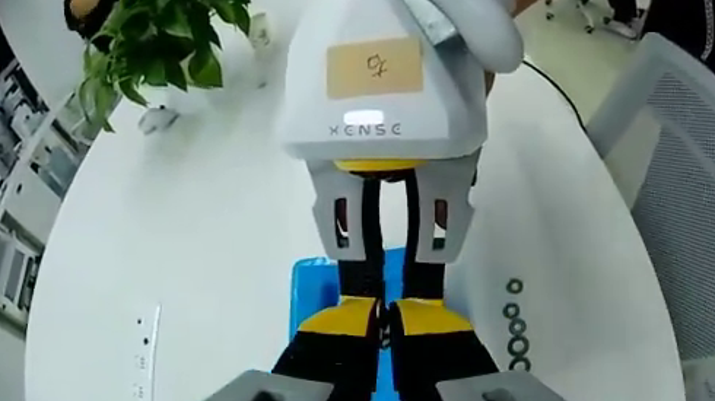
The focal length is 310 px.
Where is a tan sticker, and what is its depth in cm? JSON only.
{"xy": [381, 66], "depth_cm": 7.5}
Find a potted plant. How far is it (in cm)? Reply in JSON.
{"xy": [161, 32], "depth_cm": 34.2}
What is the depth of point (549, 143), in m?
0.336
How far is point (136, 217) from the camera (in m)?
0.398
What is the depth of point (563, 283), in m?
0.233
